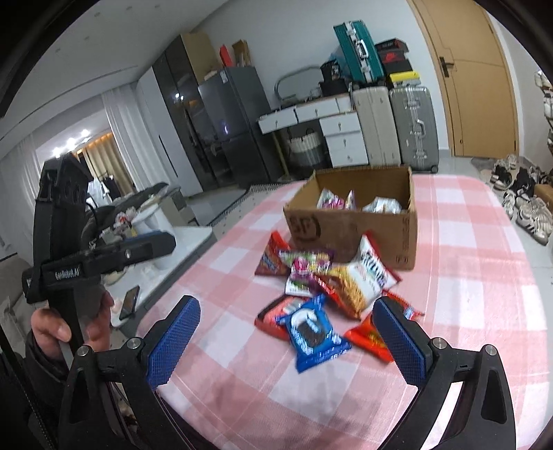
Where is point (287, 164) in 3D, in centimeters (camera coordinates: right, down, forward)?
(1.5, -95.5, 267.8)

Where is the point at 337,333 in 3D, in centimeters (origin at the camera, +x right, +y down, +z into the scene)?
(7.1, 13.1, 26.4)

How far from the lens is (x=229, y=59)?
2111 mm

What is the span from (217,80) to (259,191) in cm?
162.1

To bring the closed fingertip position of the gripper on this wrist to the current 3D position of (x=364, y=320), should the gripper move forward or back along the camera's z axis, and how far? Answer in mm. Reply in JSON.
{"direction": "forward", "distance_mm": 115}

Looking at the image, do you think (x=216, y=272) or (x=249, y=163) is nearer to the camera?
(x=216, y=272)

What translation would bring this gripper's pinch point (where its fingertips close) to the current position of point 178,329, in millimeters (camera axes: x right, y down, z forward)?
(-48, 3, -51)

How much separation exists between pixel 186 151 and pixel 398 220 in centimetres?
377.0

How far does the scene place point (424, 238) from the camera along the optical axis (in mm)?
345

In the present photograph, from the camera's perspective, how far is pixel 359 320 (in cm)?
26.8

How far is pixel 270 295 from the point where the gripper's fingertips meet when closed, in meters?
0.248

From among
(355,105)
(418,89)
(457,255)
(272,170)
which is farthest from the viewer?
(272,170)

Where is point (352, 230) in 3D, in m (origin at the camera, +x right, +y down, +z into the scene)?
(0.102, -0.011, 0.314)

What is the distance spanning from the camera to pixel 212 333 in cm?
32.9

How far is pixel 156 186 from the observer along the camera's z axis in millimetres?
2036

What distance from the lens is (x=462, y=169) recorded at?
155.5 centimetres

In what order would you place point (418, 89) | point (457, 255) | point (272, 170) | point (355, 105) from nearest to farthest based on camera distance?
point (457, 255) < point (418, 89) < point (355, 105) < point (272, 170)

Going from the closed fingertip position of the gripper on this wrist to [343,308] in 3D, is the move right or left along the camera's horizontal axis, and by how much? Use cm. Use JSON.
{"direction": "right", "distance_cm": 7.7}

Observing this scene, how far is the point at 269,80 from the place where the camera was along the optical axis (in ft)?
7.505

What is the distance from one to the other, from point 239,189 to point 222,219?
0.934 meters

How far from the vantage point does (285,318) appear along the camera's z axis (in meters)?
0.267

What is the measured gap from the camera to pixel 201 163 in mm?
3220

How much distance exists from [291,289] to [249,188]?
108.35 inches

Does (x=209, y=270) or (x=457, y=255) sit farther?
(x=209, y=270)

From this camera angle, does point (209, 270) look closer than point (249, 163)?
Yes

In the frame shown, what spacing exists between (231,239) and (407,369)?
0.572 meters

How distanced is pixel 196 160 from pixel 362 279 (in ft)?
11.927
